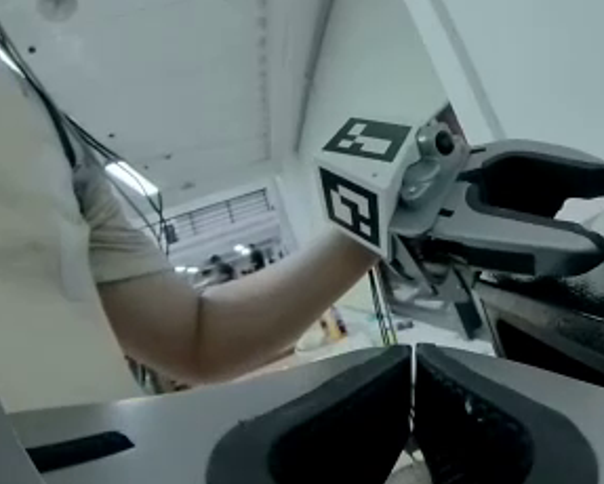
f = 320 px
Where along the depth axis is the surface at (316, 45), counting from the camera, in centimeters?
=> Close to 213.2 cm.
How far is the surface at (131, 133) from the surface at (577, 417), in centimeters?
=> approx 372.3 cm
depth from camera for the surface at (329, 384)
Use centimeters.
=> I'd estimate 8.9 cm.
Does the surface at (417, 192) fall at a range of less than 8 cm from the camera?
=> no
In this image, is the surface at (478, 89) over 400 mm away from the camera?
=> yes
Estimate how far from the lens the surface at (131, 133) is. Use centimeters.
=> It's 312.5 cm away.
